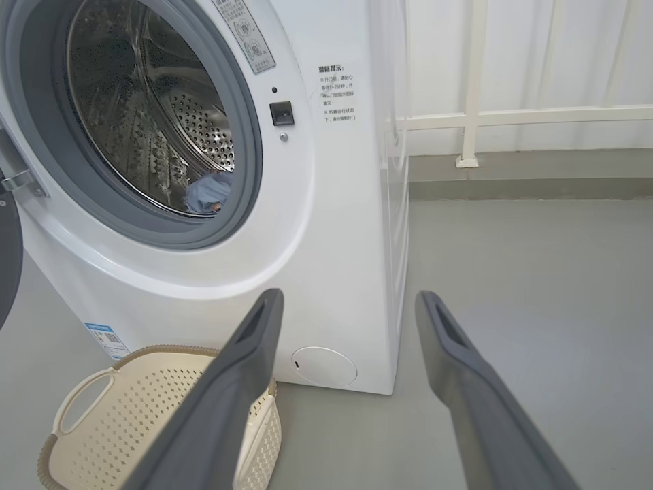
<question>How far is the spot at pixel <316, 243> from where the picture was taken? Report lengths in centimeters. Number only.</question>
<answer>38</answer>
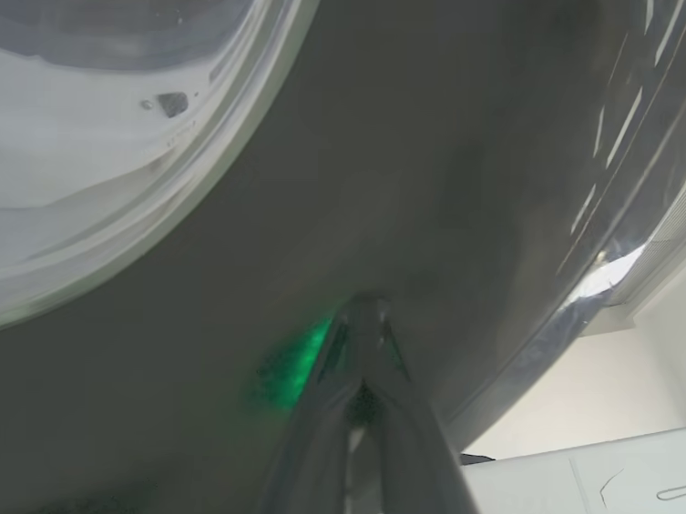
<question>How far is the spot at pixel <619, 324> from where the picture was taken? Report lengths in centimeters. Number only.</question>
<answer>211</answer>
